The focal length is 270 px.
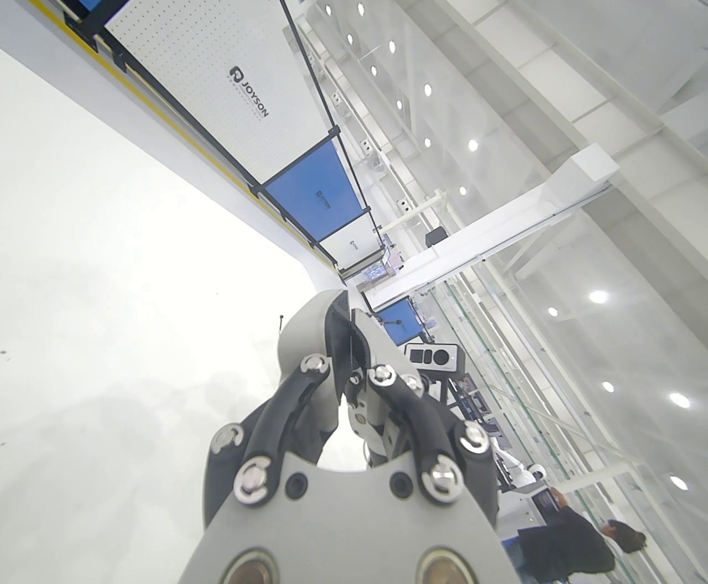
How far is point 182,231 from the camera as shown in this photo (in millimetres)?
326

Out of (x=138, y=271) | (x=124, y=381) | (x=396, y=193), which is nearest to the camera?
(x=124, y=381)

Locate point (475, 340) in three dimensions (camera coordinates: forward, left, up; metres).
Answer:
(5.419, -2.738, -0.716)

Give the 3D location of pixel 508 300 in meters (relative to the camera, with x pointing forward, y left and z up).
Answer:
(4.871, -3.100, 0.141)

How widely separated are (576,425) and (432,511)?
6222 millimetres

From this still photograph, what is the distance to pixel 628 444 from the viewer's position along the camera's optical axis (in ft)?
11.520

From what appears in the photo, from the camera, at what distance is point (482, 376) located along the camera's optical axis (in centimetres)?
531.4

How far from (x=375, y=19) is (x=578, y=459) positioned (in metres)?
8.203

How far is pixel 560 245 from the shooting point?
3.313m

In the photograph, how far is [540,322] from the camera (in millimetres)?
4389

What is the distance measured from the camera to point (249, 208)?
202.6 centimetres

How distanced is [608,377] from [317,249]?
4.519 metres

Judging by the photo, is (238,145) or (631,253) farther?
(631,253)

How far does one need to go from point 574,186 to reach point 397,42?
372.0cm

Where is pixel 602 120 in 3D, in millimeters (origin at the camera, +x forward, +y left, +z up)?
(2237, -2382, 1768)

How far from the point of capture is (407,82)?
4.244 meters

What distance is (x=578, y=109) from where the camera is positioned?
2362 millimetres

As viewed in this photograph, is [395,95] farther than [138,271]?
Yes

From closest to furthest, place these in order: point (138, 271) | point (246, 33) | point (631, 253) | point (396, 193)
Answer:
point (138, 271) < point (246, 33) < point (631, 253) < point (396, 193)

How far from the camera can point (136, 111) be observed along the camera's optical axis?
4.041ft

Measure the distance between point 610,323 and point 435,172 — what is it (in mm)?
3851

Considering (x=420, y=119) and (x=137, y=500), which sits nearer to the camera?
(x=137, y=500)

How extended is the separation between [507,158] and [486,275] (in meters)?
2.188
